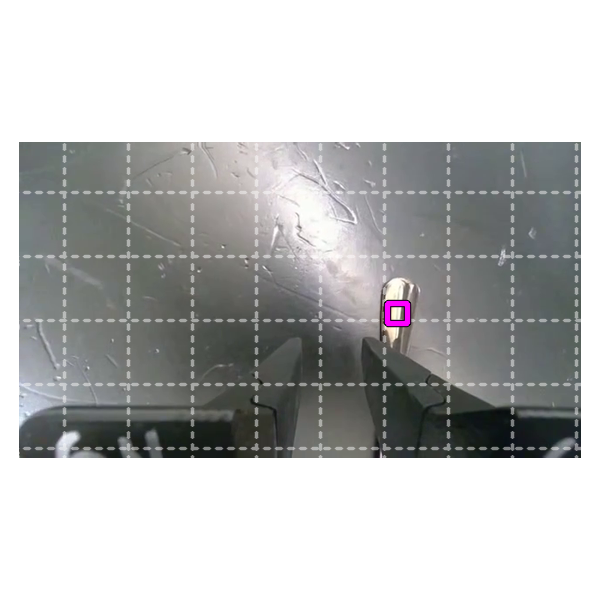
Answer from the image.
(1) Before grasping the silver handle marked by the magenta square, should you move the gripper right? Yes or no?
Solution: Yes
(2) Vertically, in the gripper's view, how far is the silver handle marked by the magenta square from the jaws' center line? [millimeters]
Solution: The silver handle marked by the magenta square is 5 millimetres up.
